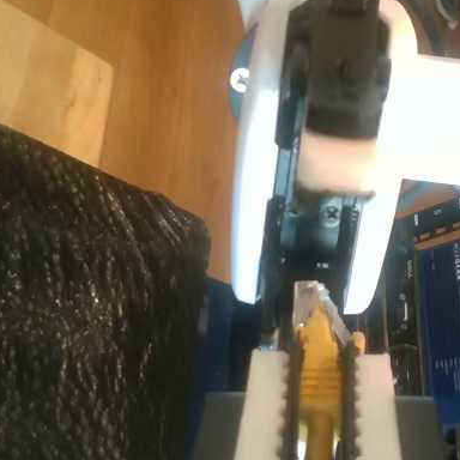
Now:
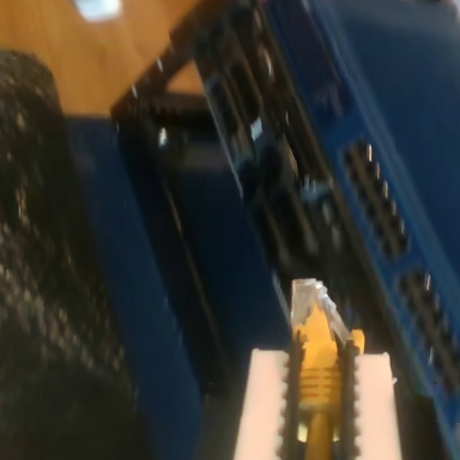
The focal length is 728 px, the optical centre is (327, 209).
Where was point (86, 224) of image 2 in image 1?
[188, 392]
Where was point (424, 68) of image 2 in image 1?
out of view
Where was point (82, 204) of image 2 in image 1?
[191, 371]
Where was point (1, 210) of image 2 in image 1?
[128, 359]
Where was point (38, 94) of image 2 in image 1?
[195, 258]
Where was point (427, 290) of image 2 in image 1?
out of view
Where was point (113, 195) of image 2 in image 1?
[212, 363]
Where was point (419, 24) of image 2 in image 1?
out of view
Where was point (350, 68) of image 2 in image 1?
out of view
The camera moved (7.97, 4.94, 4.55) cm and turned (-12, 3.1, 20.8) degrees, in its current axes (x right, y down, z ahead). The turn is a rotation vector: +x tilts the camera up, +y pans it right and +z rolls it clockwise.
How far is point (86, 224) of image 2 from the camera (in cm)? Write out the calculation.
Same point in image 1: (188, 392)
Lens distortion: small
With the camera's turn undone = (188, 392) rotated by (12, -3.1, -20.8) degrees = (199, 283)
Shift in x = 199 - 86 = 113 px
Pixels from centre = 199 - 327 = -128 px
Depth = (focal length * move right - pixels from centre * move ahead) / shift = (728 * 7.97 - (-128) * 4.55) / 113 = (5802.16 - (-582.4)) / 113 = 6384.56 / 113 = 56.5 cm
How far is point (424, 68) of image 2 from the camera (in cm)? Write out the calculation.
Same point in image 1: out of view, so can't triangulate
Depth: about 59.7 cm
